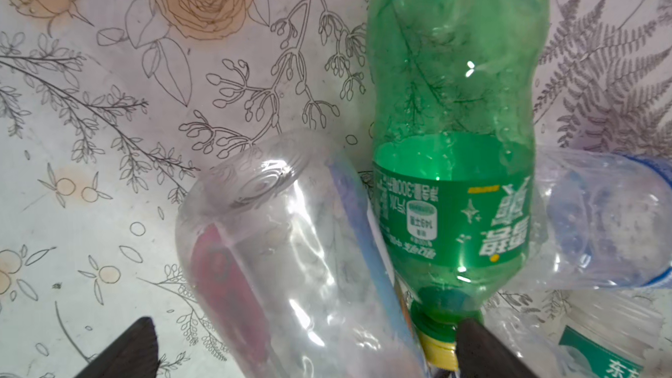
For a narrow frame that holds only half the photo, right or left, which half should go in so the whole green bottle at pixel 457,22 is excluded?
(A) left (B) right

(A)

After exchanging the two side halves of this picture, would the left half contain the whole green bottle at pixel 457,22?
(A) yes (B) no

(A)

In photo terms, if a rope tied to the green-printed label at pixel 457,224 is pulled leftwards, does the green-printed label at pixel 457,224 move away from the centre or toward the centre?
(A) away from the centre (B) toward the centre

(B)

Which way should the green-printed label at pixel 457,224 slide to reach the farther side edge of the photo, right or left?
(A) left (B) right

(A)

